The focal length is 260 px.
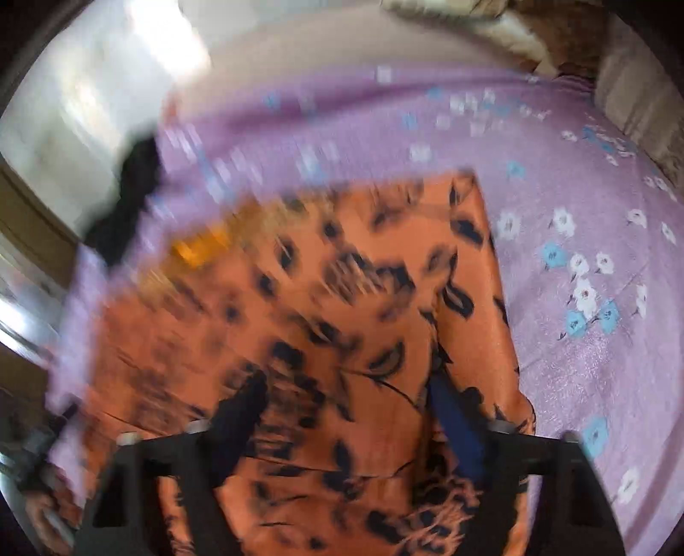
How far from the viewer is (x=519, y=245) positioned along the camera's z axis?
0.500ft

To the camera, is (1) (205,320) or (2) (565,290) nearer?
(2) (565,290)

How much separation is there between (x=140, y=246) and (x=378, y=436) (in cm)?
46.9

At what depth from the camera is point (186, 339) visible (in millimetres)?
185

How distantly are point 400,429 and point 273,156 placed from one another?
342 millimetres

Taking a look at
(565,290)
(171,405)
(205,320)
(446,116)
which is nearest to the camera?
(565,290)

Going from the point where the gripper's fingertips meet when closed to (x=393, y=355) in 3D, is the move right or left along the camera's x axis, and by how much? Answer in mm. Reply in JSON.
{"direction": "right", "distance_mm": 24}

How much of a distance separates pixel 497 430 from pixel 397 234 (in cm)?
13.3

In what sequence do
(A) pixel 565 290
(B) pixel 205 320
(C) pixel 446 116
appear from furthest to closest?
(C) pixel 446 116, (B) pixel 205 320, (A) pixel 565 290

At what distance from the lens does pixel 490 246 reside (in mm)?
138

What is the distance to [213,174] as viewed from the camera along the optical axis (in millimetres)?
334

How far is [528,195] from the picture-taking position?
0.166 m

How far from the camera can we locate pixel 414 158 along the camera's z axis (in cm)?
22.7

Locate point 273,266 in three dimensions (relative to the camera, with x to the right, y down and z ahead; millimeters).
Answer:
(-54, -25, 192)

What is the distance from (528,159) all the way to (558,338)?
17.8cm

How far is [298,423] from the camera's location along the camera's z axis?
12.8cm

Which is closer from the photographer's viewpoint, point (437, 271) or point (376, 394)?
point (376, 394)

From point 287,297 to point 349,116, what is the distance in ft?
0.902

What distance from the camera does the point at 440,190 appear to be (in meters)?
0.163

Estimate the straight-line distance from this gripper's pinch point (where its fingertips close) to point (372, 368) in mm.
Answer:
13

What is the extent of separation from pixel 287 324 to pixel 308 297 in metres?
0.022

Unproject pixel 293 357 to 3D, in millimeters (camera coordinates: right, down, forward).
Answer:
(-31, 33, 150)

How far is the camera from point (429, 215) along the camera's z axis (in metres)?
0.162

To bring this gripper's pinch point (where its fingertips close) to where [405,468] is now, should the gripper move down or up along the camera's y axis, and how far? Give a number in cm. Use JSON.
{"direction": "down", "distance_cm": 4.4}

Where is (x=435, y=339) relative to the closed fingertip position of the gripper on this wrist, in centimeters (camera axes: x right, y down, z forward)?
(4.5, -1.6, 0.1)

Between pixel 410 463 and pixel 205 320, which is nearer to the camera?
pixel 410 463

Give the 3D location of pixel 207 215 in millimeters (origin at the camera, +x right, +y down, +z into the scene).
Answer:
(-183, -111, 300)
